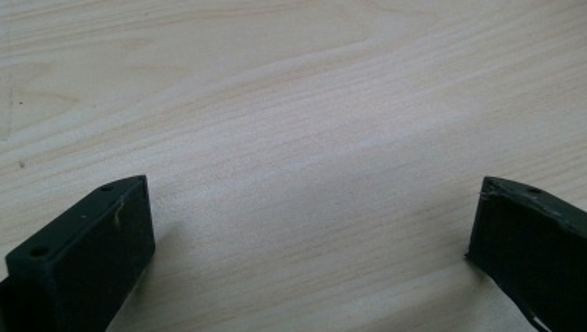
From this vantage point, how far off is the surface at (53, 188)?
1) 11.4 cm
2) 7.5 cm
1)
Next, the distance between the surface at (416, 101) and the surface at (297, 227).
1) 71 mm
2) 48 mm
1)
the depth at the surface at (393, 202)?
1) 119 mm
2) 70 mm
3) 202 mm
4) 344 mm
1)
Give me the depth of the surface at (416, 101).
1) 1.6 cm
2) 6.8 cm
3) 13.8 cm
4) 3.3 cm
3)
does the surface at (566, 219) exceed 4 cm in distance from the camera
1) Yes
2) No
1)
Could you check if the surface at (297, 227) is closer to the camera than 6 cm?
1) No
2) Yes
1)
